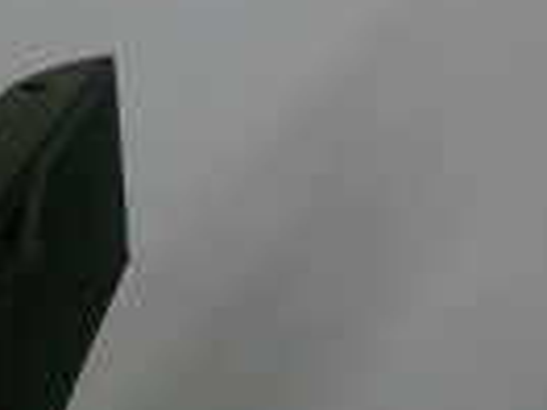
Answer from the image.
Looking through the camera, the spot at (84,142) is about 88 millimetres away.
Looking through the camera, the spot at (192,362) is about 154 millimetres away.
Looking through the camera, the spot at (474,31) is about 181 millimetres away.
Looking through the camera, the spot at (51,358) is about 82 millimetres away.
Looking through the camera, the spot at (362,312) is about 159 millimetres away.
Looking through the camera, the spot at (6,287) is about 72 millimetres away.
